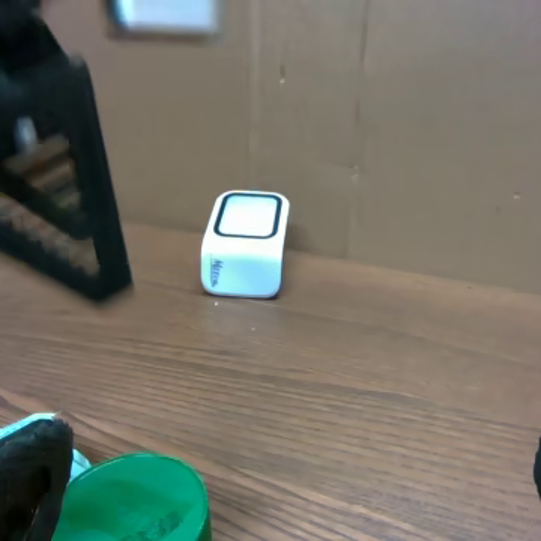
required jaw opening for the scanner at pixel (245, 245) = 9.1 cm
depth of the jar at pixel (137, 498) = 20.5 cm
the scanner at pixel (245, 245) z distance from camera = 52.7 cm
